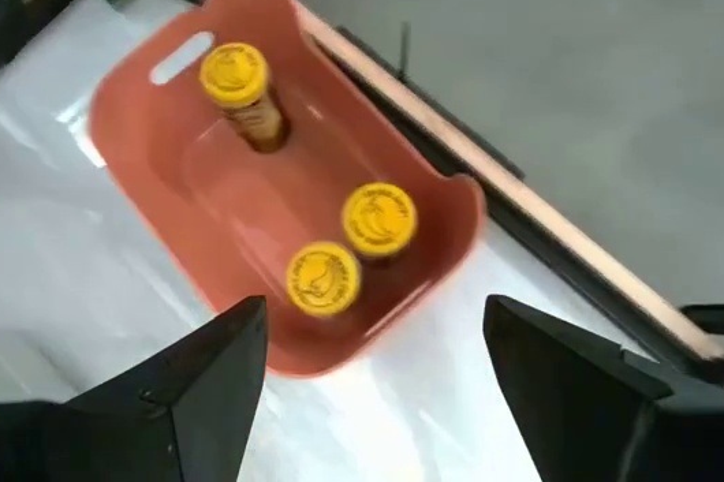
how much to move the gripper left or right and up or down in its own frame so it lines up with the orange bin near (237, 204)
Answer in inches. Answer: 4.3 inches to the left, then 2.5 inches down.
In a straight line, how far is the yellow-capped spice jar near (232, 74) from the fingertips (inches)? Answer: 10.8 inches.
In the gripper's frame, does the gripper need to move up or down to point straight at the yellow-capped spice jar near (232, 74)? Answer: Up.
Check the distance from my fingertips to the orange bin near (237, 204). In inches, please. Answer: 13.5 inches.
